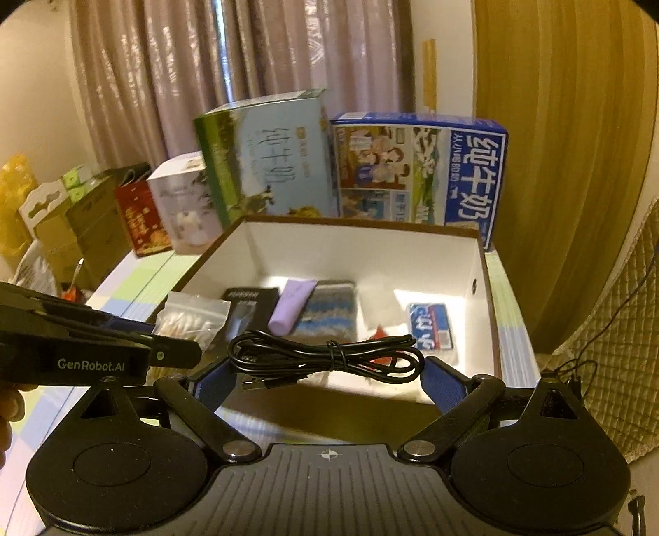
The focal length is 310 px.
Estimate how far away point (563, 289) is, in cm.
65.8
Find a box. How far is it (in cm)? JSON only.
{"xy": [419, 168], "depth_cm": 45.0}
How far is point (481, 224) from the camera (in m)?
0.48
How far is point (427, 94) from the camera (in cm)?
76.3
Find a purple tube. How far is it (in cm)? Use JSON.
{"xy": [296, 292], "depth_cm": 42.8}
